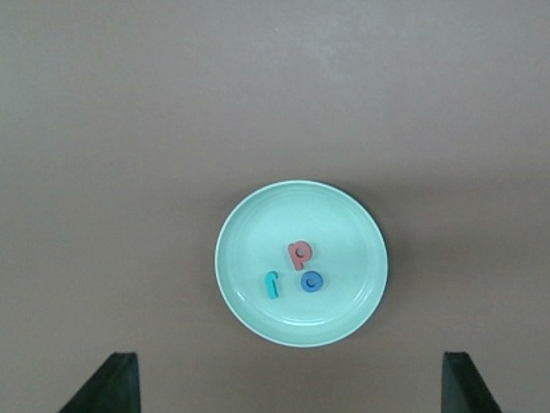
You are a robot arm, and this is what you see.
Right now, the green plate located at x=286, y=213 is 17.1in from the gripper tips.
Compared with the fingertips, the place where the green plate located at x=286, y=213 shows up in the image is higher.
